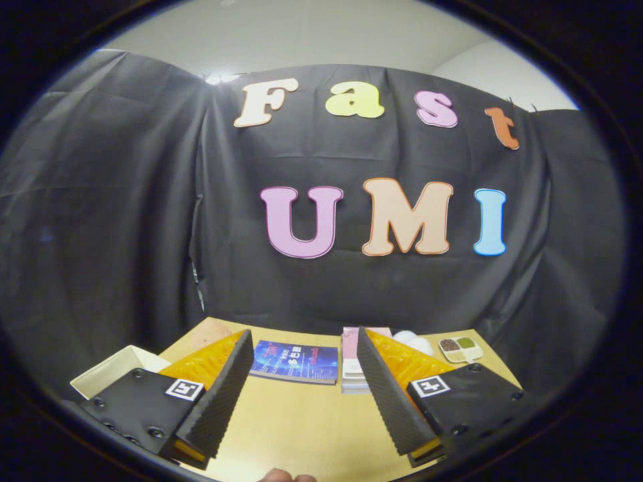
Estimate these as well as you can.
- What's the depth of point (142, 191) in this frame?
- 59.6 cm
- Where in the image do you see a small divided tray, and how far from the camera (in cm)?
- (460, 348), 55.4 cm
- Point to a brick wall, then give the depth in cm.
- brick wall not visible
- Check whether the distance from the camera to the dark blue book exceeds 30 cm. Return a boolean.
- true
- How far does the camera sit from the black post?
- no black post in this image
